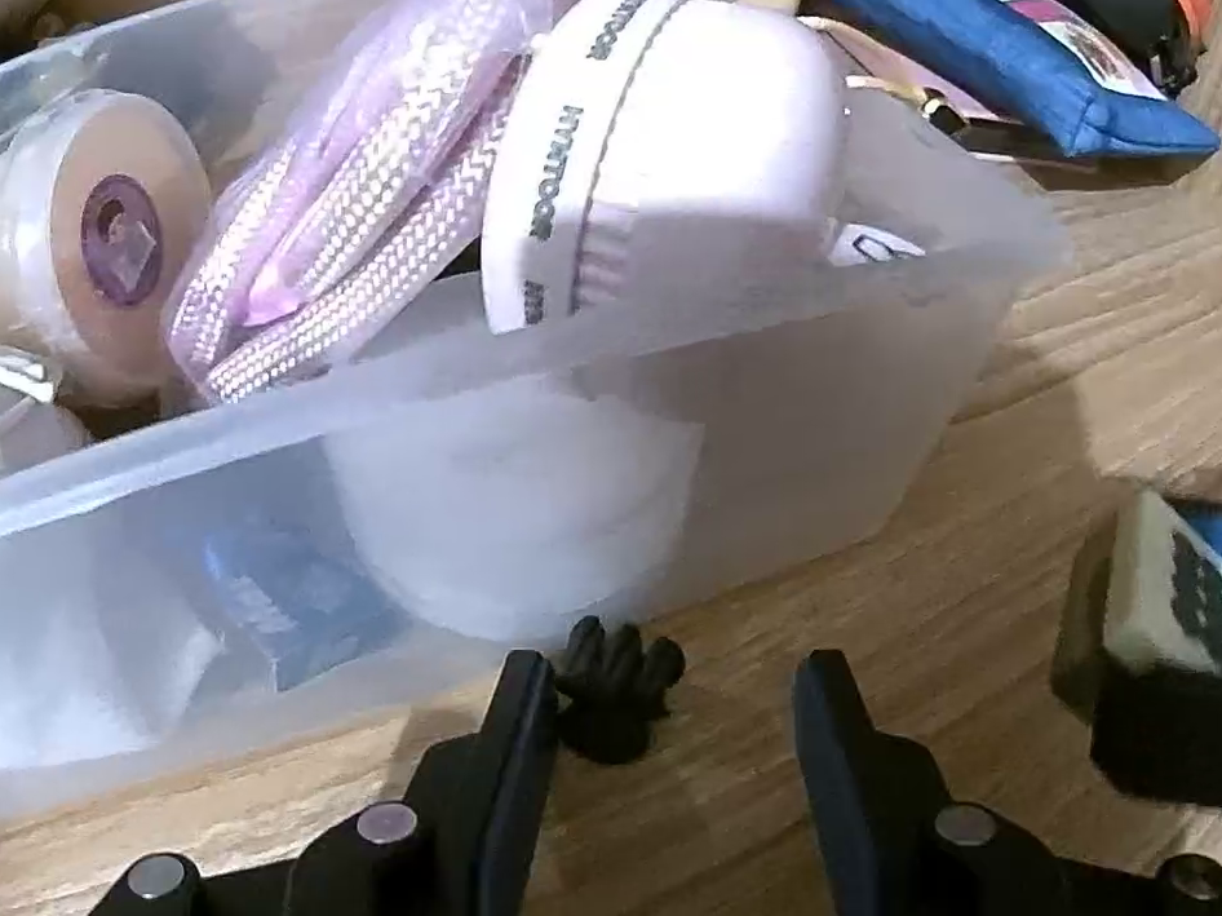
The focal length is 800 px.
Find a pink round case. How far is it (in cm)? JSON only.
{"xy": [680, 128], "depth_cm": 8.3}
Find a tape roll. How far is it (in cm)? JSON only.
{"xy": [74, 234], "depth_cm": 11.2}
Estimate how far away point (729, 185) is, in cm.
8.6
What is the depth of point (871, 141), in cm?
12.8
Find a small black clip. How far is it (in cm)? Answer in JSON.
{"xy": [615, 689], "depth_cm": 12.1}
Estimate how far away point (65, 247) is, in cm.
10.9
